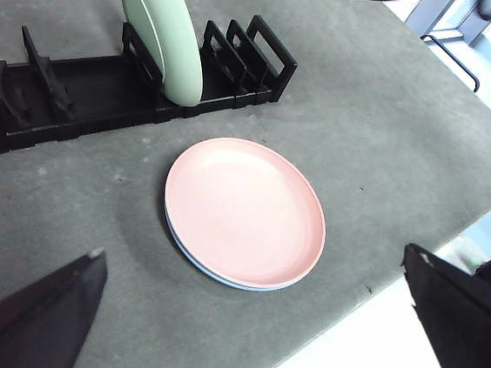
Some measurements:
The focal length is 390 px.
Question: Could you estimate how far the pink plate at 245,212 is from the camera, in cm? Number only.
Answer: 48.9

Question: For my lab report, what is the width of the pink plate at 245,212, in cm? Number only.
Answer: 20.0

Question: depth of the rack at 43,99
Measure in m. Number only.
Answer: 0.475

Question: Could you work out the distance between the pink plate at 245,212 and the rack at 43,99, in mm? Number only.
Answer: 277

